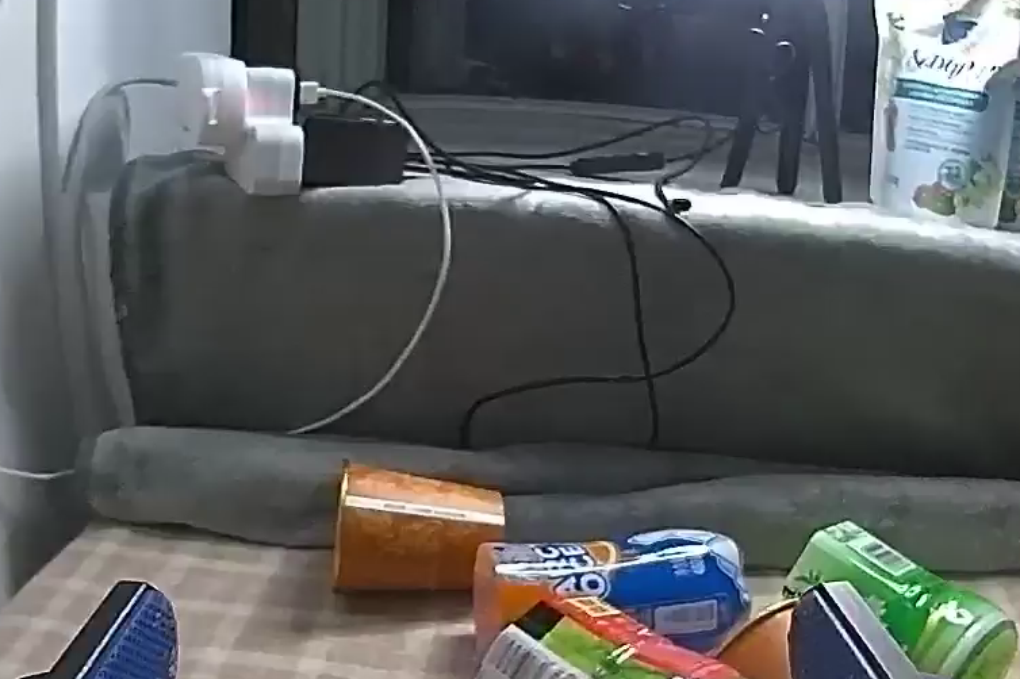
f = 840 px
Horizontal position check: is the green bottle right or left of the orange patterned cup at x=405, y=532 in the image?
right
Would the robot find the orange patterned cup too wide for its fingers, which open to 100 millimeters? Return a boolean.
false
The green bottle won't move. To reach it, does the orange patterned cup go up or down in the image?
down
